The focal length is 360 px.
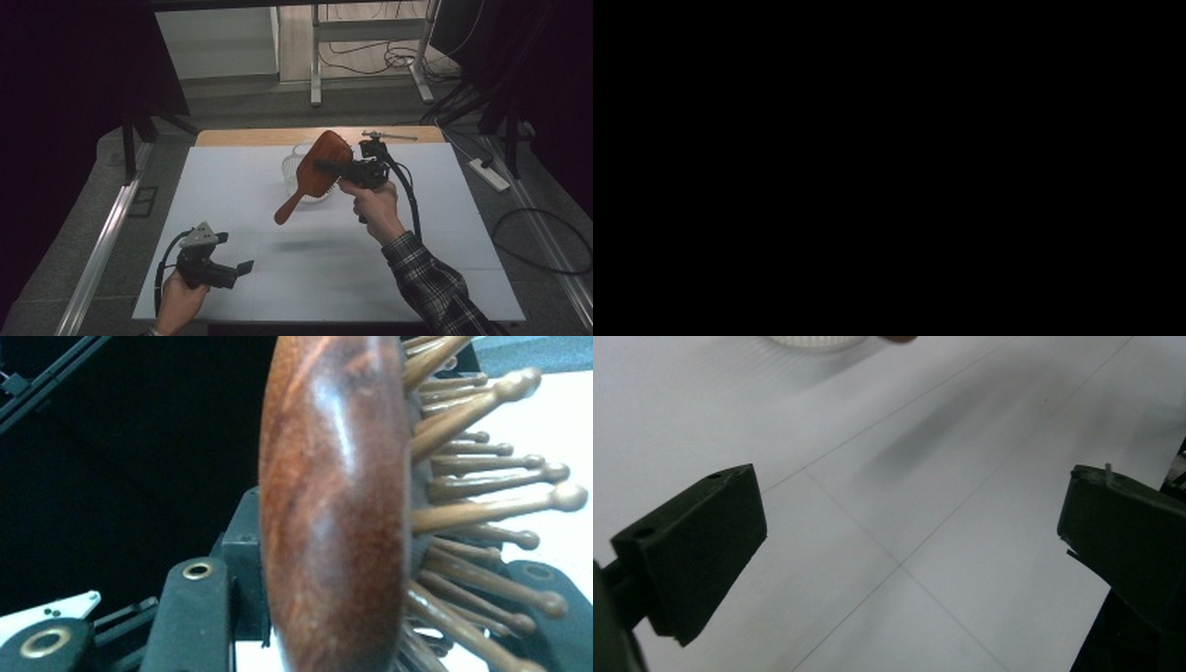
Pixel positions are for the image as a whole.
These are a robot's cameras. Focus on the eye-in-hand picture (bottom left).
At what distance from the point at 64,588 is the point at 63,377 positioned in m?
0.604

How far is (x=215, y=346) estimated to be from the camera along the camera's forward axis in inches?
42.74

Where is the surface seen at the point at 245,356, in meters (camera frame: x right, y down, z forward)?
(-0.160, -0.473, 1.140)

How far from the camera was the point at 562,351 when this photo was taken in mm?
1250

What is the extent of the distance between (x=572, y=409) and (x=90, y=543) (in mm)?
1184

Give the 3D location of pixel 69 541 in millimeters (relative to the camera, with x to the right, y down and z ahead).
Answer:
(-655, 107, 1061)

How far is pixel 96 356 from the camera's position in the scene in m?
0.942

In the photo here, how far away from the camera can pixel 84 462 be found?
1.019 m

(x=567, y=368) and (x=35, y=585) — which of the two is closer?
(x=35, y=585)

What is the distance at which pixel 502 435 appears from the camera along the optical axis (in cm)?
38.9

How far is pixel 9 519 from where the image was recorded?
0.960m

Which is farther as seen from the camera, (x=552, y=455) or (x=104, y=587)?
(x=104, y=587)

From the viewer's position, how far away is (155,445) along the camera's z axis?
110.0 centimetres

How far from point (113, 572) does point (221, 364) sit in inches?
28.93

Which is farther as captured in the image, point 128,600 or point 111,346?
point 128,600

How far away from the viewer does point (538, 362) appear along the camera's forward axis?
1.299 metres

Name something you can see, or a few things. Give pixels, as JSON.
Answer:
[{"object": "hairbrush", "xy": [341, 501]}]

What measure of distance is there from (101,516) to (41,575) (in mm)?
222
